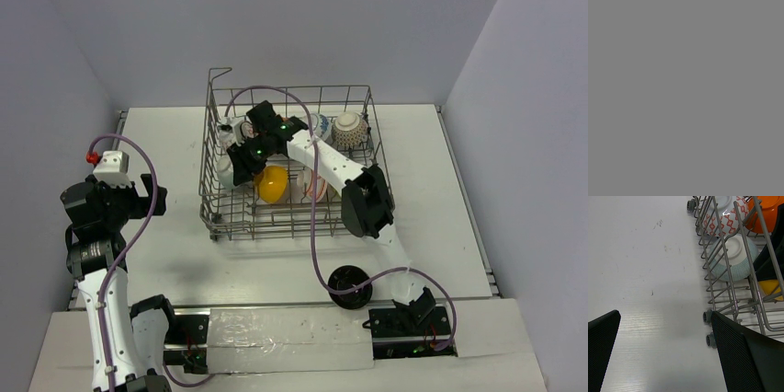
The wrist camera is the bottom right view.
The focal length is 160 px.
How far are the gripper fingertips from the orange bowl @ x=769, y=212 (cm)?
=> Looks like 38.3 centimetres.
